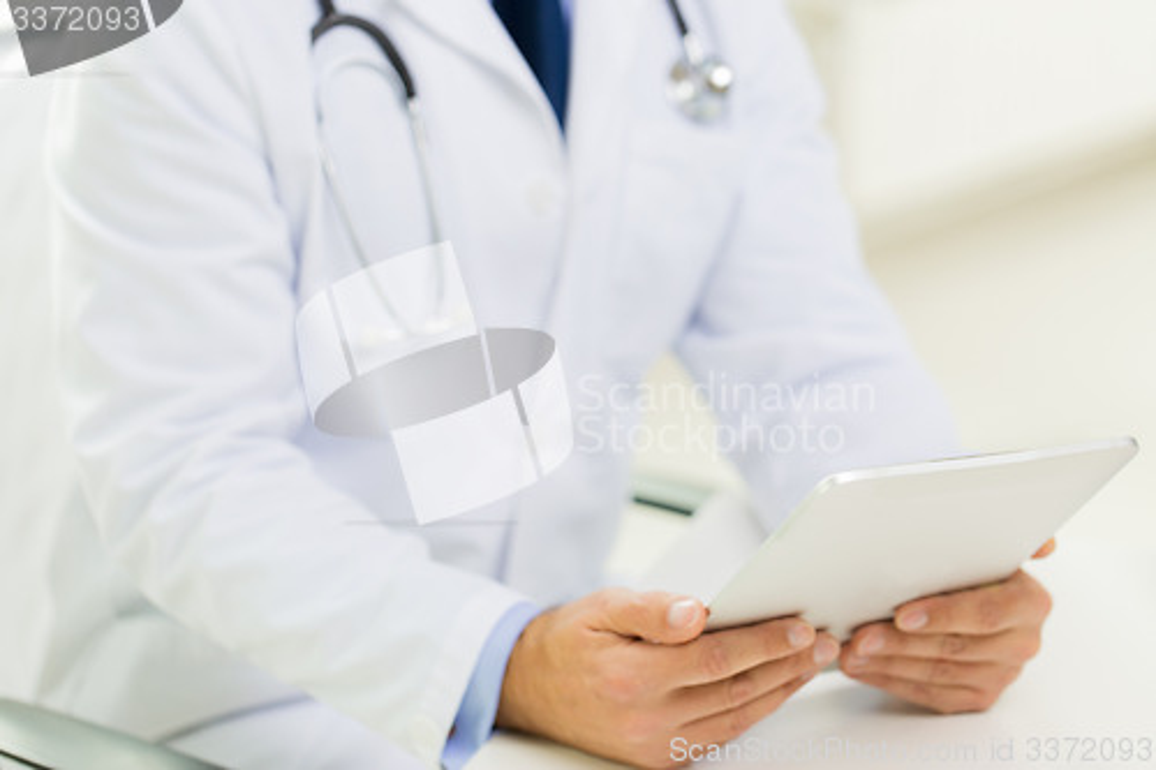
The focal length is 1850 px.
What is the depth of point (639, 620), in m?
0.990
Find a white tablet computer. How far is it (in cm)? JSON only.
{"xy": [912, 532], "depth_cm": 96.4}
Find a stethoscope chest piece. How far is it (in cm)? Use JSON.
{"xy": [701, 89], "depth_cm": 124.4}
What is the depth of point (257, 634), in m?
1.016
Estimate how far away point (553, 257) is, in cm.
115.4
